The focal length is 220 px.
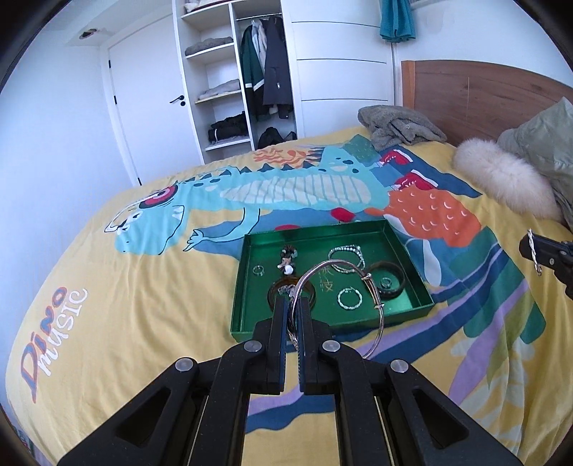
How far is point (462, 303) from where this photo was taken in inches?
10.85

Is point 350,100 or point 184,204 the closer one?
point 184,204

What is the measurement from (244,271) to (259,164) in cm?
60.3

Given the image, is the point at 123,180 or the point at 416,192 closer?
the point at 416,192

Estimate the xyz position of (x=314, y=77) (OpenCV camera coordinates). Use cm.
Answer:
(14.9, -107.9, 113.1)

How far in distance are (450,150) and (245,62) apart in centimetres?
136.5

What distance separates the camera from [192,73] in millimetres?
1125

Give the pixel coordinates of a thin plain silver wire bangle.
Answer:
(371, 284)

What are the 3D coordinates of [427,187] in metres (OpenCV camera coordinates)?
(0.357, -0.148, 0.484)

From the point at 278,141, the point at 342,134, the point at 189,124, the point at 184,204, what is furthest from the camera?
the point at 189,124

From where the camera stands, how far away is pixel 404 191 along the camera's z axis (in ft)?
1.753

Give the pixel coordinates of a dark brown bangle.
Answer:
[397, 283]

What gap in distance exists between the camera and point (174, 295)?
37.3 cm

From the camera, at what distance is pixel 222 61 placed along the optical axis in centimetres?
136.5

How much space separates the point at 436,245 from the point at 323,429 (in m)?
0.371

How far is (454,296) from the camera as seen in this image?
28.8 cm

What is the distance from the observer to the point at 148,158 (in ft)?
6.096

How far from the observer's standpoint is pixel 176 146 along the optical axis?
1.837 meters

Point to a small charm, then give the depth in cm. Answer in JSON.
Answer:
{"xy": [288, 259], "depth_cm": 39.1}

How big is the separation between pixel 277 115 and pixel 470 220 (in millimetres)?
1612
